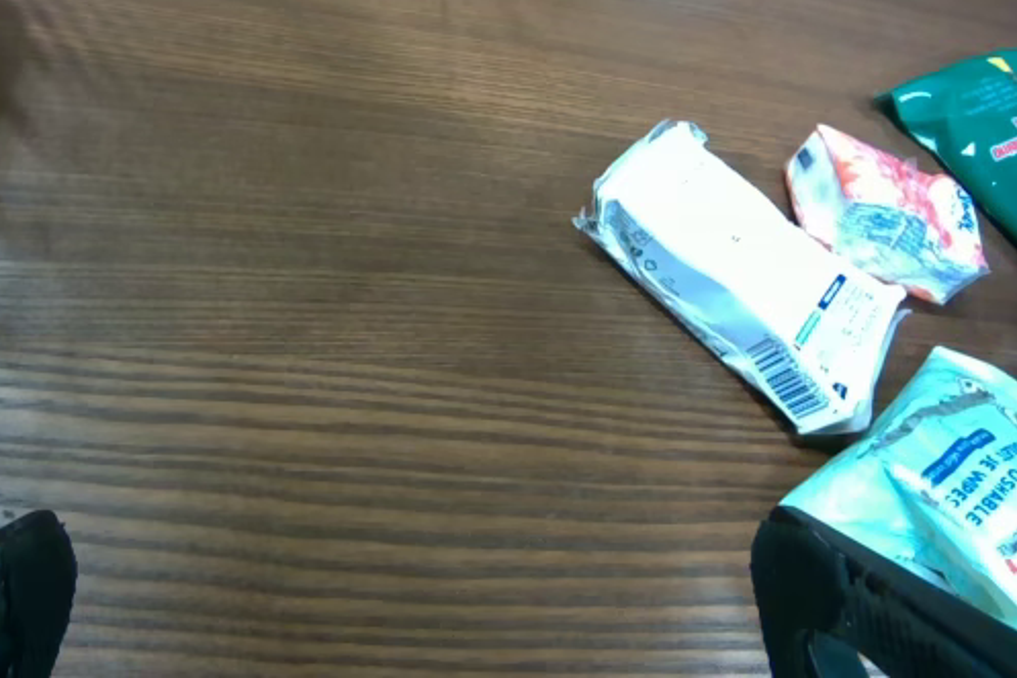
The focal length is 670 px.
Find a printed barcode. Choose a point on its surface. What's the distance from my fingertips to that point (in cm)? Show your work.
Where the fingertips would meet: pixel (411, 546), depth ≈ 9.5 cm
Printed barcode: pixel (794, 390), depth ≈ 23.1 cm
Forward = object depth - fingertip depth = 23.1 - 9.5 = 13.6 cm
Right of the fingertips ≈ 13.3 cm
Down from the fingertips ≈ -0.6 cm
Straight-line distance = √(forward² + right² + down²) = √(13.6² + 13.3² + (-0.6)²) = 19.0 cm
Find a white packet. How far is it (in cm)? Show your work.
Position in the image: (786, 310)
Edge pixels: (625, 154), (874, 382)
Apparent span = √((874 - 625)² + (382 - 154)²) = 338 px
Physical span ≈ 11.9 cm
Depth = focal length × physical span / apparent span = 670 × 11.9 / 338 = 23.6 cm
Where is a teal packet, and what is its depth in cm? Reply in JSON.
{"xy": [981, 111], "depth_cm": 33.8}
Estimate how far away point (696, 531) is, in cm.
21.5
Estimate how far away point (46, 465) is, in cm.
18.2
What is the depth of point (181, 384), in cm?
20.2
